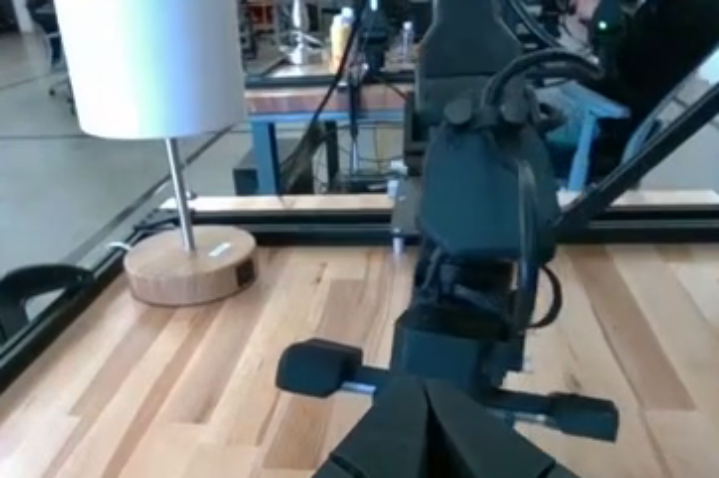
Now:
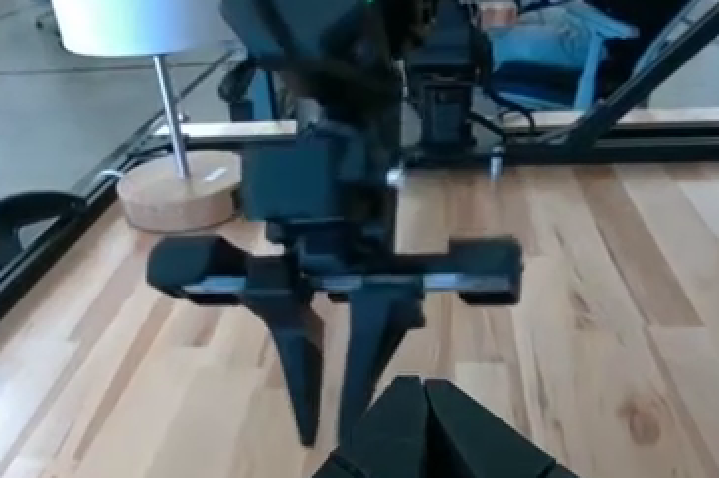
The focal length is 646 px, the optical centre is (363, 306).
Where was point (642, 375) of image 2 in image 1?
[638, 461]
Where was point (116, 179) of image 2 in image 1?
[123, 252]
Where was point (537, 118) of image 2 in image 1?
hidden
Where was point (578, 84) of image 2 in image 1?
[572, 162]
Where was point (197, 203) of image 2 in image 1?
[201, 277]
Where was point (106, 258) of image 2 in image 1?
[110, 332]
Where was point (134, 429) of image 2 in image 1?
out of view
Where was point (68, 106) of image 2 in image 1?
[76, 170]
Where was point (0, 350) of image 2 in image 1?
[2, 422]
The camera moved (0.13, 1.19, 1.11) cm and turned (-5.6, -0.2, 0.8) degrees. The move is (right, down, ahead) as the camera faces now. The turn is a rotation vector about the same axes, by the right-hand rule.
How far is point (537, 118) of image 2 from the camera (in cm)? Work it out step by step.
In image 1: hidden, so can't triangulate
Estimated depth ≈ 76.8 cm
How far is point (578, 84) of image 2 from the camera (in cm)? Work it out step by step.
In image 1: (572, 162)
Lens distortion: small
With the camera's turn undone = (572, 162) rotated by (5.6, 0.2, -0.8) degrees = (578, 91)
Disparity in y = 91 − 84 = 7 px, too small to triangulate
Estimated depth ≈ 191.2 cm
